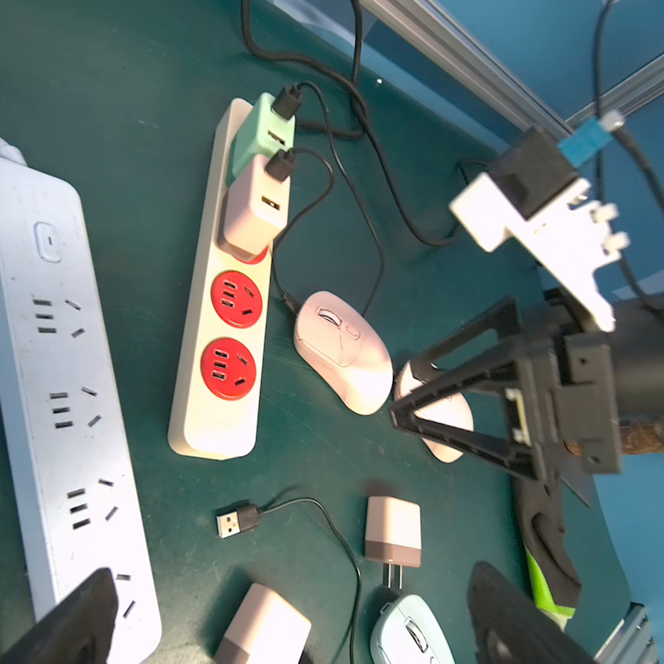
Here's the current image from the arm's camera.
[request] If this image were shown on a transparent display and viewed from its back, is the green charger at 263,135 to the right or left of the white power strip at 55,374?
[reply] left
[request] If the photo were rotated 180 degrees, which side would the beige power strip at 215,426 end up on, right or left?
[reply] right
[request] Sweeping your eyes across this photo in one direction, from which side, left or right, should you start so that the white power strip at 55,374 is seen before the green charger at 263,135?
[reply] left
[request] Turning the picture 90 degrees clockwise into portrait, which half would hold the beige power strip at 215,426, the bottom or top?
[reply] top
